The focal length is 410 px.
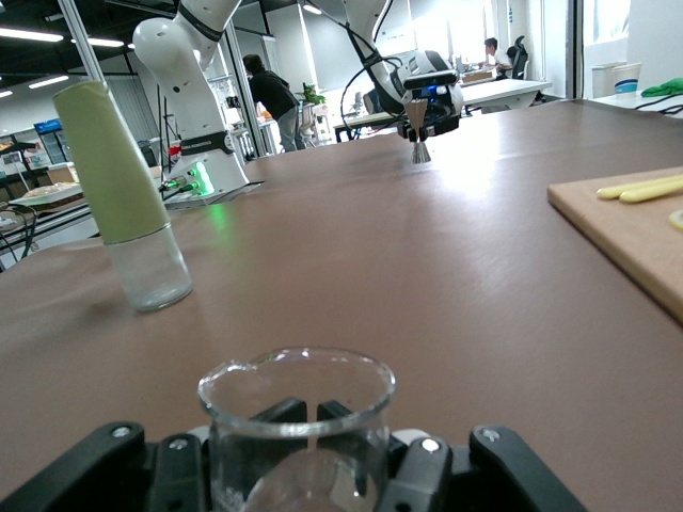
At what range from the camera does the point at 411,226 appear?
543 mm

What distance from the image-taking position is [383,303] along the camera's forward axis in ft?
1.210

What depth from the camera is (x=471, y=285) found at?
36.6 centimetres

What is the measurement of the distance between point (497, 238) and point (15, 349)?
0.528 meters

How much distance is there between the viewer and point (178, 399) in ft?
0.975

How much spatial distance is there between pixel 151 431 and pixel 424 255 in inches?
11.81

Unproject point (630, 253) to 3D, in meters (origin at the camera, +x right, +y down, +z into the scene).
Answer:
(0.225, -0.004, 0.322)

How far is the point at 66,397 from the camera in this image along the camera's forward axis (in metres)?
0.330

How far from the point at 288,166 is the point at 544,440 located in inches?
45.31

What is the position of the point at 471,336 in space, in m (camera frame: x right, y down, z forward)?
(0.091, 0.057, 0.298)

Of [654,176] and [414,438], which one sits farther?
[654,176]

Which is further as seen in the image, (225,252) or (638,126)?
(638,126)

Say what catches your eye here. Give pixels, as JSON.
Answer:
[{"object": "glass beaker", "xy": [295, 418]}]

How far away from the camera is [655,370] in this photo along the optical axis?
23.2cm

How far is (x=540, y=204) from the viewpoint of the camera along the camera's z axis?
0.520m

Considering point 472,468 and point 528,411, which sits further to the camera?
point 528,411

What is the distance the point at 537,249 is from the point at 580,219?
0.059 meters

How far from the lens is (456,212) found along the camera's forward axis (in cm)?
55.6
